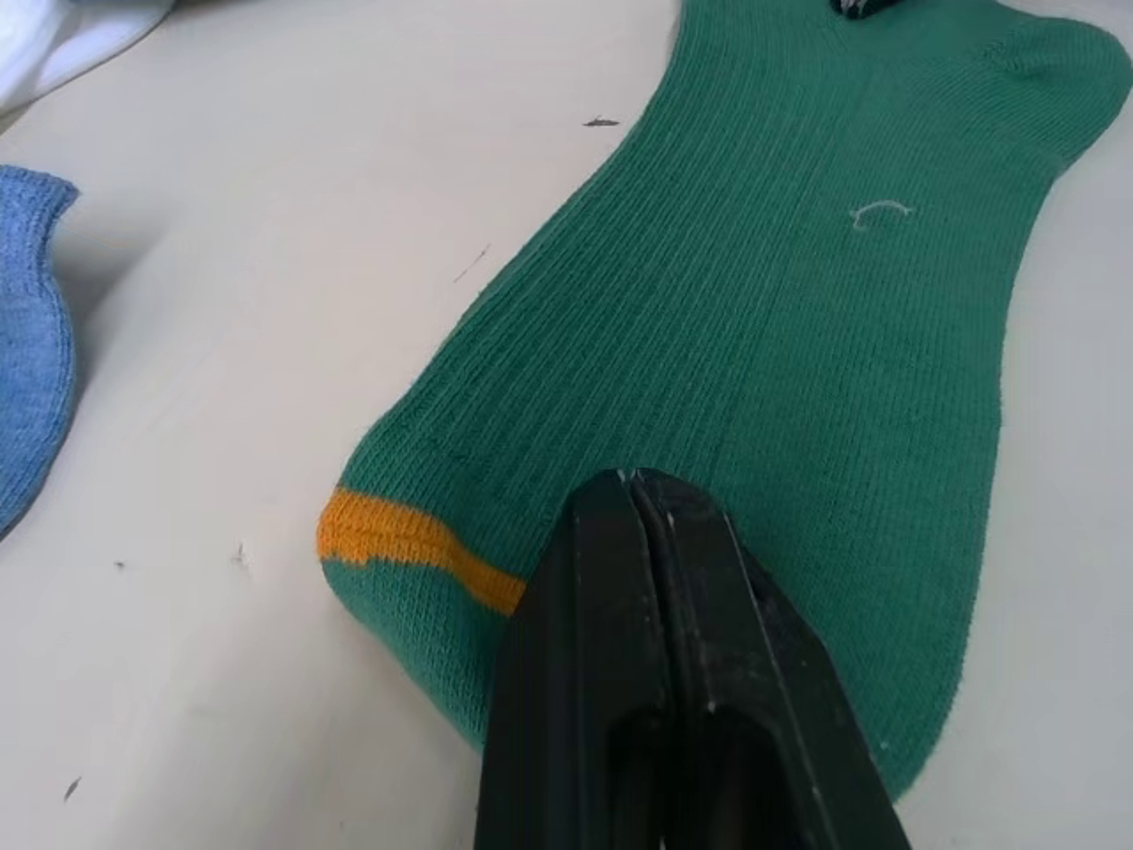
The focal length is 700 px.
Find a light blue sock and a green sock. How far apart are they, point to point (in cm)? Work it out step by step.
Light blue sock: pixel (38, 349), depth ≈ 10.8 cm
Green sock: pixel (756, 314), depth ≈ 11.6 cm
Gap across the image ≈ 11.5 cm
Depth gap = 11.6 - 10.8 = 0.8 cm
Distance = √(gap across the image² + depth gap²) = √(11.5² + 0.8²) = 11.5 cm
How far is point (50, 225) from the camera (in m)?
0.11
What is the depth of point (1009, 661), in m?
0.09
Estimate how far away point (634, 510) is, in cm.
8.1
